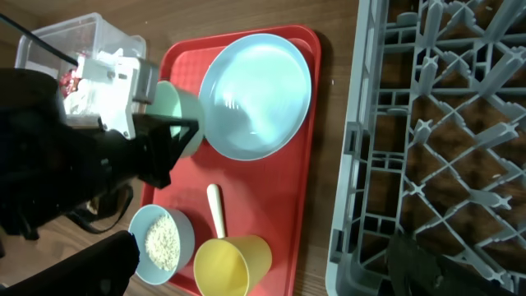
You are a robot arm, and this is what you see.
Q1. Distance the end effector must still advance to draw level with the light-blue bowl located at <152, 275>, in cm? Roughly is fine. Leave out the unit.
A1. 23

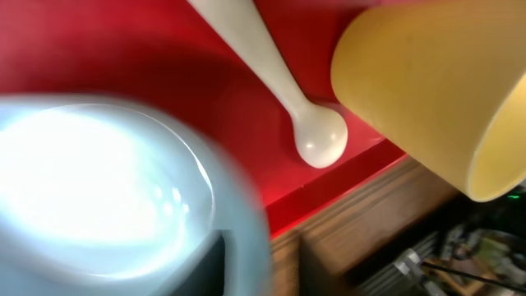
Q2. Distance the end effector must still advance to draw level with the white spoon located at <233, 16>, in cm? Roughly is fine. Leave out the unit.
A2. 4

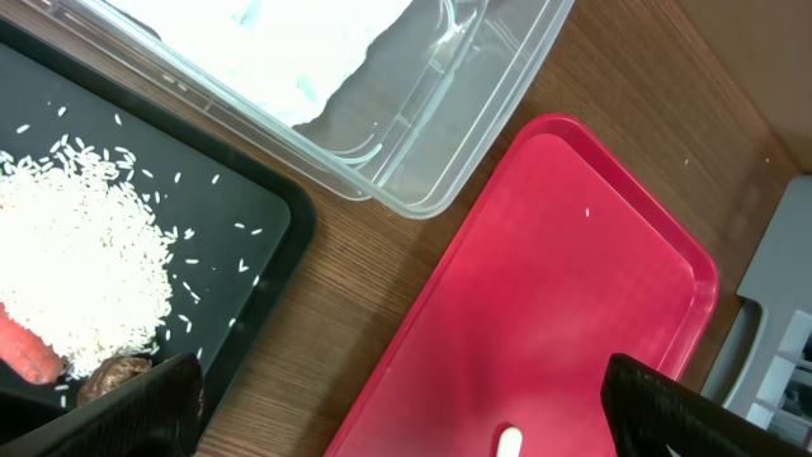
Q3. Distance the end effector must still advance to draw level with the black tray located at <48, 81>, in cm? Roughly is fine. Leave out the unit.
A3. 16

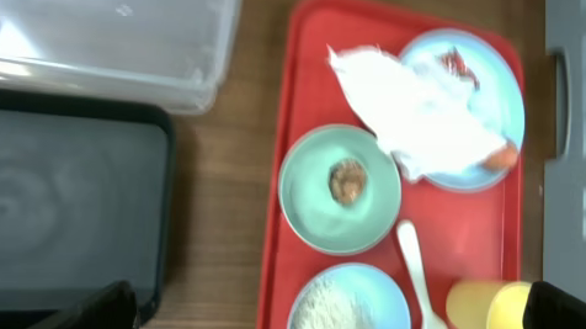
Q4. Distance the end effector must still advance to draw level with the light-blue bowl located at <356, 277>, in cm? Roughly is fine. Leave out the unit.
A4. 23

